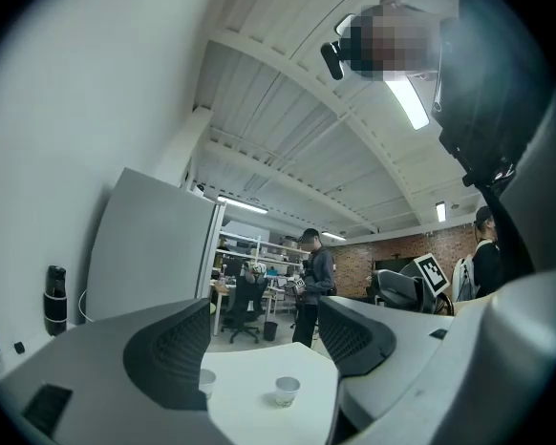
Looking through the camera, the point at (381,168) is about 85.3 in away.
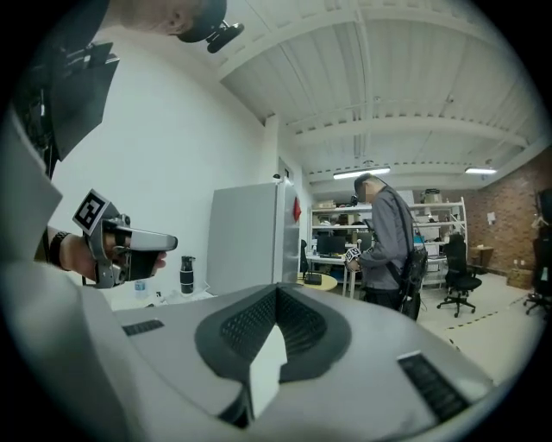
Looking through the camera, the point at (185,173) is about 32.1 in away.
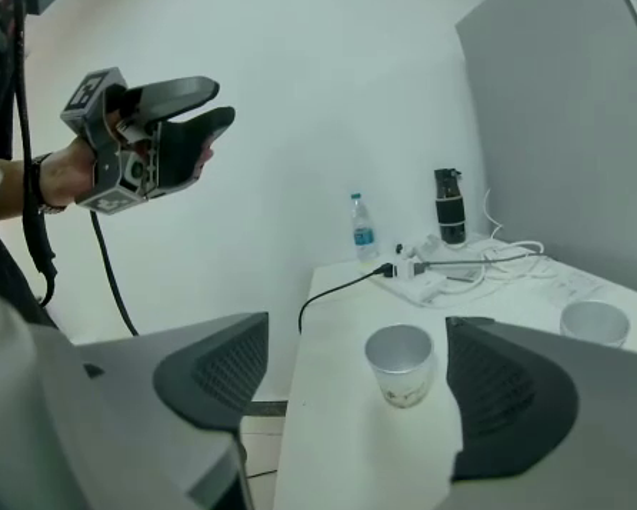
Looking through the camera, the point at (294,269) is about 30.4 in away.
